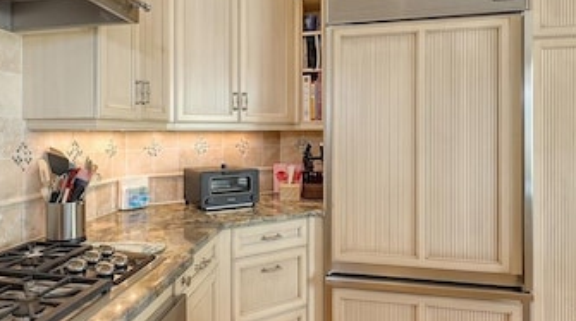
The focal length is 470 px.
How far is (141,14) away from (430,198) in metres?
1.58

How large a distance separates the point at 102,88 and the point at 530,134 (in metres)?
1.85

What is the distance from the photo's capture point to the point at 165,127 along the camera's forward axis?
86.6 inches

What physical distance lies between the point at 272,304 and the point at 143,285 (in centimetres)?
119

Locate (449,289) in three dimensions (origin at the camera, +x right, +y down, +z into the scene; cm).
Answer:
(74, 59, 232)

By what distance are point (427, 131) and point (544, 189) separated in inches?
22.2

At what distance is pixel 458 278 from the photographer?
235 cm

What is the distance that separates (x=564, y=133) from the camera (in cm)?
225

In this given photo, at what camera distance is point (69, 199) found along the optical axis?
5.22 ft

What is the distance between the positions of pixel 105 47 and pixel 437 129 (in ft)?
5.09

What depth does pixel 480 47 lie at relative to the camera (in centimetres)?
226

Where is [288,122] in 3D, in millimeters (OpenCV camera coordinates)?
(-13, -223, 2716)

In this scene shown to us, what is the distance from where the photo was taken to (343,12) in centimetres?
235

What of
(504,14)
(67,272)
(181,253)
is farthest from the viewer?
(504,14)

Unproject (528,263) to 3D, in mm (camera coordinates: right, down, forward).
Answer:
(1063, 456, 2270)

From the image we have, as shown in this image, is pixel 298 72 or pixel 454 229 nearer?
pixel 454 229

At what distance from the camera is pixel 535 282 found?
2.30m

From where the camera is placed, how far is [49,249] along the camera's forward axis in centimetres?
148

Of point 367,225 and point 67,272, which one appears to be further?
point 367,225

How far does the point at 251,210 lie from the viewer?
2.41 m

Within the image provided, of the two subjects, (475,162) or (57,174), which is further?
(475,162)

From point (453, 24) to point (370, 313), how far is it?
1446mm

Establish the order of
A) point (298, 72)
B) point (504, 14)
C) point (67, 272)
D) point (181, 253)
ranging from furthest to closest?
point (298, 72)
point (504, 14)
point (181, 253)
point (67, 272)
